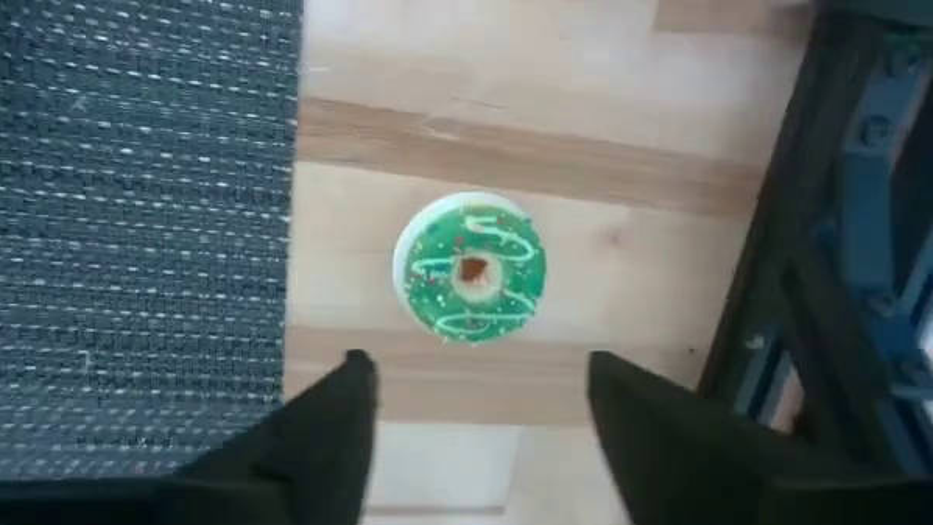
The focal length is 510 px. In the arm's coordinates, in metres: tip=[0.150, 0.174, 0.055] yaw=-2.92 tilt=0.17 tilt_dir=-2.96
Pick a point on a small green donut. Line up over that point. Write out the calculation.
Small green donut: at (472, 287)
Where the gripper would land: (443, 284)
Gap right in the picture ≈ 0.010 m
Gap up in the picture ≈ -0.002 m
Picture right, in the arm's axes = (cos(yaw), sin(yaw)) = (cos(-2.92), sin(-2.92)) = (-0.976, -0.220)
Picture up, in the arm's axes = (-sin(yaw), cos(yaw)) = (0.220, -0.976)
Move = gap right × picture right + gap up × picture up = 0.010 × (-0.976, -0.220) + (-0.002) × (0.220, -0.976) = (-0.010, 0.000) m
New position = tip + move = (0.150, 0.174) + (-0.010, 0.000) = (0.140, 0.174) m
Distance to move = √((-0.010)² + 0.000²) = 0.010 m
Lined up before moving (within 0.02 m)? 0.010 < 0.02, so yes
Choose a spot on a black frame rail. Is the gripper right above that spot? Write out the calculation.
Black frame rail: at (830, 234)
Where the gripper would land: (443, 284)
Gap right in the picture ≈ 0.124 m
Gap up in the picture ≈ 0.013 m
Picture right, in the arm's axes = (cos(yaw), sin(yaw)) = (cos(-2.92), sin(-2.92)) = (-0.976, -0.220)
Picture up, in the arm's axes = (-sin(yaw), cos(yaw)) = (0.220, -0.976)
Move = gap right × picture right + gap up × picture up = 0.124 × (-0.976, -0.220) + 0.013 × (0.220, -0.976) = (-0.118, -0.040) m
New position = tip + move = (0.150, 0.174) + (-0.118, -0.040) = (0.032, 0.134) m
Distance to move = √((-0.118)² + (-0.040)²) = 0.125 m
Lined up (within 0.02 m)? 0.125 ≥ 0.02, so no
